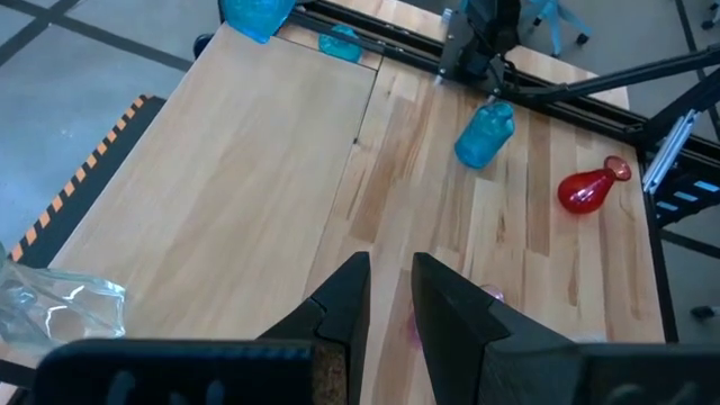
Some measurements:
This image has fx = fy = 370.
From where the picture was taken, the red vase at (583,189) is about 57 cm away.
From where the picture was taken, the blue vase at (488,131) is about 55 cm away.
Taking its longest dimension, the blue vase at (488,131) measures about 11 cm.
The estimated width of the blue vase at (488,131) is 6 cm.
